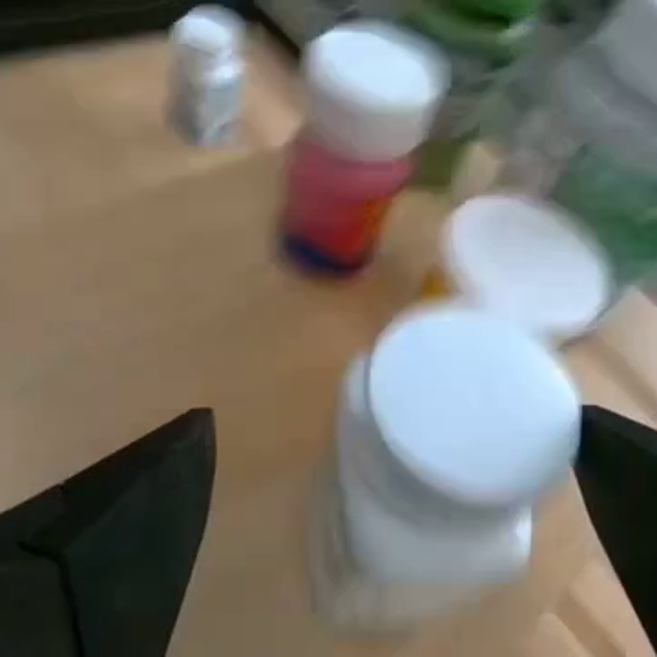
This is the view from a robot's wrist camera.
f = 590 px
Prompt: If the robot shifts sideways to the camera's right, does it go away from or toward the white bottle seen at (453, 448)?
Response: toward

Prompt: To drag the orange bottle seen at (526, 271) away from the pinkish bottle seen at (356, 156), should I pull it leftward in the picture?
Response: no

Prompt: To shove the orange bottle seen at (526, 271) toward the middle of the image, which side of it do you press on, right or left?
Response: right

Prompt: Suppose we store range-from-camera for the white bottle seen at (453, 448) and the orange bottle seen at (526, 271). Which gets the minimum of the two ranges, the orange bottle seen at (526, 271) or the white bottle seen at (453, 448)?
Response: the white bottle

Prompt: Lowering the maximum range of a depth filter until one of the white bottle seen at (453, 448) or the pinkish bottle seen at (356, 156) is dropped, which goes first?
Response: the pinkish bottle

